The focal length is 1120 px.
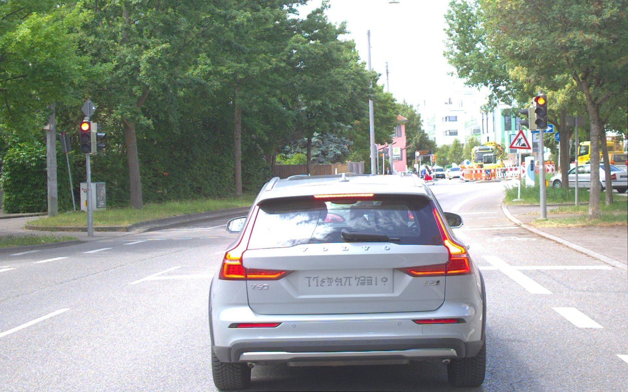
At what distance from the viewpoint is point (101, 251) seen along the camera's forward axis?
2556 cm

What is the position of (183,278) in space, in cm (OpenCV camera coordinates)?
(-198, 132, 1723)

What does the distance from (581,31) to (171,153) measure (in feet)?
96.7

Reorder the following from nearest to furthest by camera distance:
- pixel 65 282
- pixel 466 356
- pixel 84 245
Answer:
pixel 466 356 → pixel 65 282 → pixel 84 245

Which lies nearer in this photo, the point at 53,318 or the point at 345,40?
the point at 53,318

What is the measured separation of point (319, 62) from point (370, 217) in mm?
40720

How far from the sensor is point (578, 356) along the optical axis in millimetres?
9185

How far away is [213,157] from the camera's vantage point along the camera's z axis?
56.6m

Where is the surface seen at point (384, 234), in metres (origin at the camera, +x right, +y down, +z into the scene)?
(0.57, 0.33, 8.78)

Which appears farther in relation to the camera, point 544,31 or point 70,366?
point 544,31

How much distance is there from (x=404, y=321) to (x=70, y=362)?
12.4 feet

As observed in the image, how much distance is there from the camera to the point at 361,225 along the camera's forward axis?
8647 millimetres

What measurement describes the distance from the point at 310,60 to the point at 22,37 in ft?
79.8

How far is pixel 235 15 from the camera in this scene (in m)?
35.7

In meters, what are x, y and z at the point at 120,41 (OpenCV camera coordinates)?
(-7.04, -5.51, 41.30)

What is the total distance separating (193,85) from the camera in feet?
141

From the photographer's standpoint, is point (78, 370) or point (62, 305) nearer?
point (78, 370)

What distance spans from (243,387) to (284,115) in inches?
2076

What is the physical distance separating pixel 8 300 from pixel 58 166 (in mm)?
30767

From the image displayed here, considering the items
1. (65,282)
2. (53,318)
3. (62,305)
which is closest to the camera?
(53,318)

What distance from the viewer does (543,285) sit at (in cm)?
1445

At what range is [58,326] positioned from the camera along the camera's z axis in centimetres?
1203

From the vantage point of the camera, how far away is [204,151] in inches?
2178
